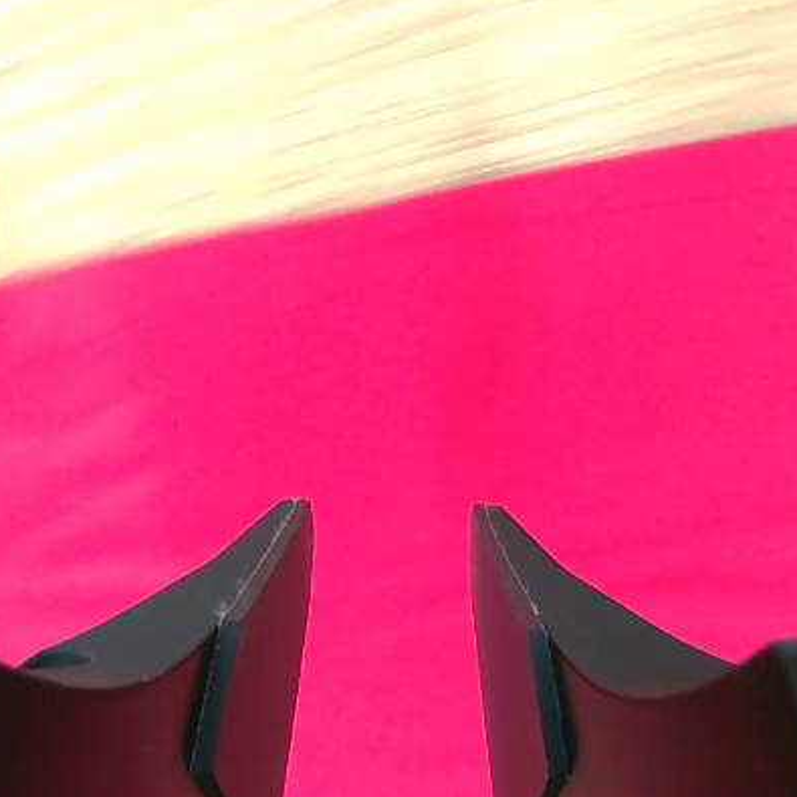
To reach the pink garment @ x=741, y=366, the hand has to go right.
